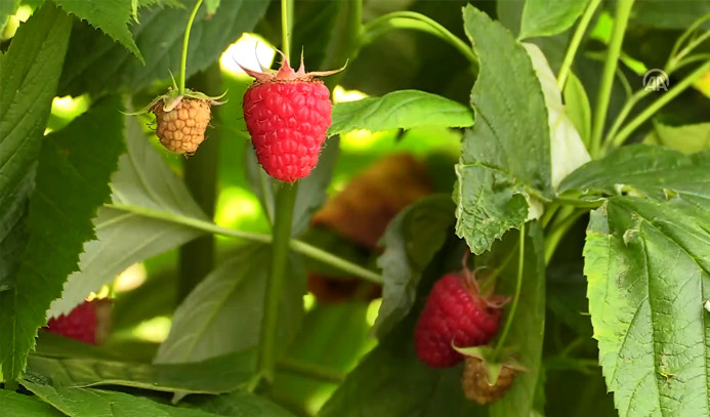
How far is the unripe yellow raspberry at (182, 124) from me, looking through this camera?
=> about 29.5 cm
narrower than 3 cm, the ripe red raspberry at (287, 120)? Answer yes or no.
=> yes
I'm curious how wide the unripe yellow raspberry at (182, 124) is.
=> about 1.4 cm
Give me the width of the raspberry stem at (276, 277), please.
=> about 0.4 cm
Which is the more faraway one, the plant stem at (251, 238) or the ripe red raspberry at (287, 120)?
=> the plant stem
